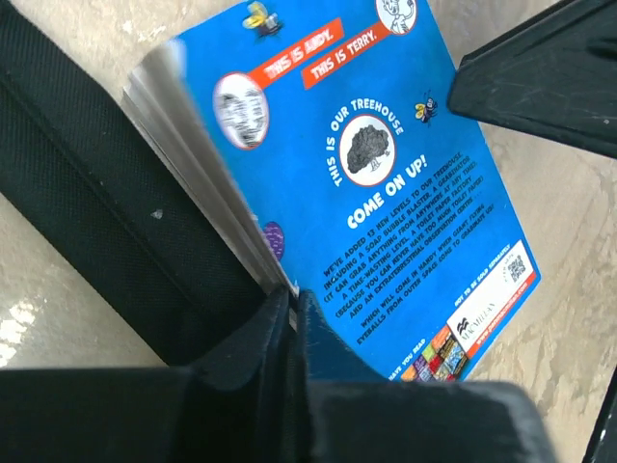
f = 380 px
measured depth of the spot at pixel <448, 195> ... 18.0 cm
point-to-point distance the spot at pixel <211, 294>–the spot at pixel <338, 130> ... 8.2 cm
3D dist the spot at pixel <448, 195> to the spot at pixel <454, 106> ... 4.1 cm
